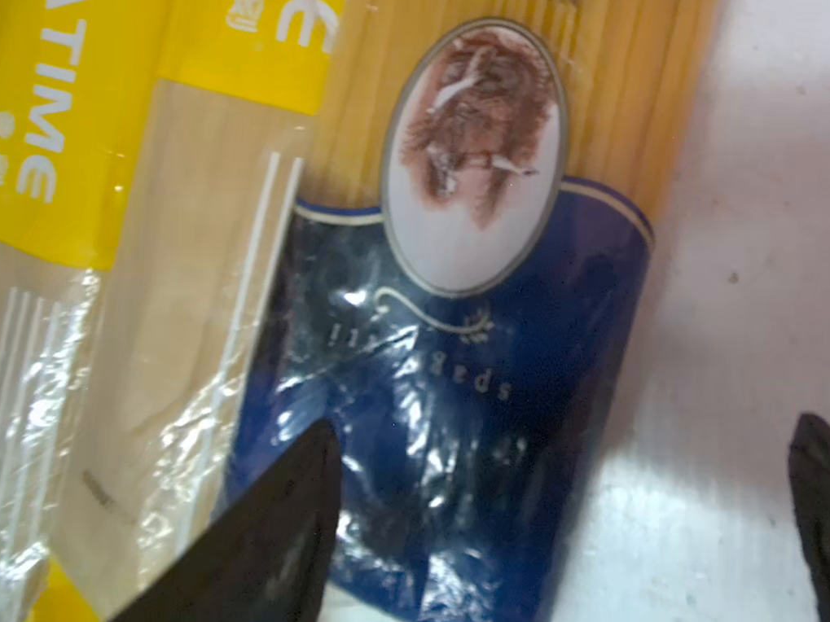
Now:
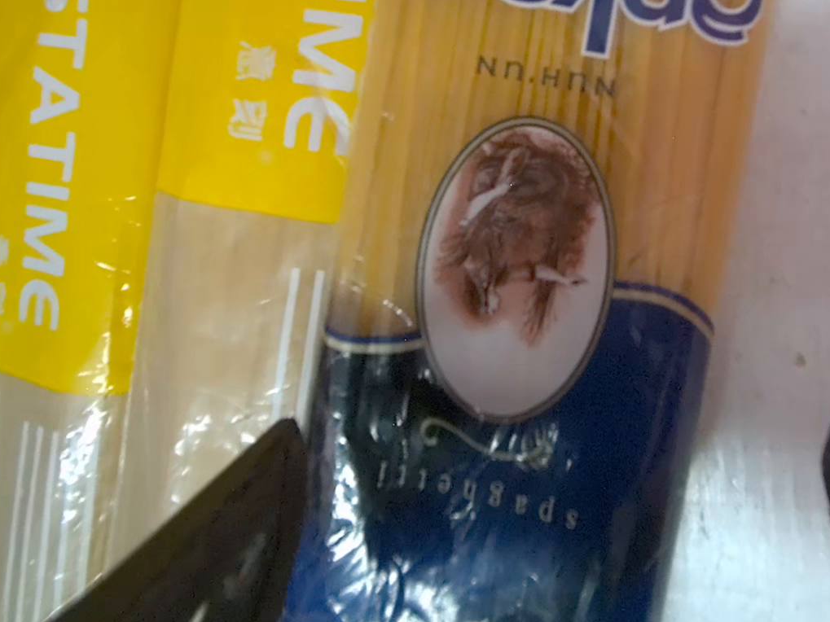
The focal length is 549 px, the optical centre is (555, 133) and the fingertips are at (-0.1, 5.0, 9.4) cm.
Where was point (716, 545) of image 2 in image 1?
[641, 444]
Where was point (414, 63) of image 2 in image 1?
out of view
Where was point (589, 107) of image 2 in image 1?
[554, 13]
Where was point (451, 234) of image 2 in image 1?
[418, 120]
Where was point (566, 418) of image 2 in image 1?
[509, 297]
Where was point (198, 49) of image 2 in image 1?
out of view
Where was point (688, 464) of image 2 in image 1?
[620, 358]
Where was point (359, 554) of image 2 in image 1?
[307, 407]
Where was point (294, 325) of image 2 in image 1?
[269, 204]
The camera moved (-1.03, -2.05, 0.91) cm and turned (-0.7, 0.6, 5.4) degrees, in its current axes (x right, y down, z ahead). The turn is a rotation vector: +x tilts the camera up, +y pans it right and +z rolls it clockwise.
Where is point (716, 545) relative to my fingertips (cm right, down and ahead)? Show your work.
In image 1: (641, 444)
Lens distortion: small
Without the rotation = (641, 444) rotated by (0.7, -0.6, -5.4) degrees = (663, 426)
Shift in y = 426 - 545 = -119 px
Pixels from centre = 426 - 133 = 293 px
Depth = (focal length * move down - pixels from centre * move ahead) / shift = (549 * (-2.05) - 293 * 0.91) / (-119) = (-1125.45 - 266.63) / (-119) = -1392.08 / (-119) = 11.7 cm
Right of the camera ~ 3.5 cm
Down from the camera ~ 8.2 cm
From the fingertips = (right, down, depth) - fingertips = (3.5, 8.2, 11.7) - (-0.1, 5.0, 9.4) = (3.6, 3.2, 2.3) cm
Between the fingers? no
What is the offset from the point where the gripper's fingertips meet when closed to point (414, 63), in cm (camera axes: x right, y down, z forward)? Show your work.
In image 1: out of view, so can't triangulate
Depth ~ 11.4 cm
Right of the camera = (x - centre x) * depth / focal length = (414 - 555) * 11.4 / 549 = -2.9 cm
Down from the camera = (y - centre y) * depth / focal length = (63 - 133) * 11.4 / 549 = -1.5 cm
From the fingertips = (right, down, depth) - fingertips = (-2.9, -1.5, 11.4) - (-0.1, 5.0, 9.4) = (-2.8, -6.5, 2.0) cm
Between the fingers? no
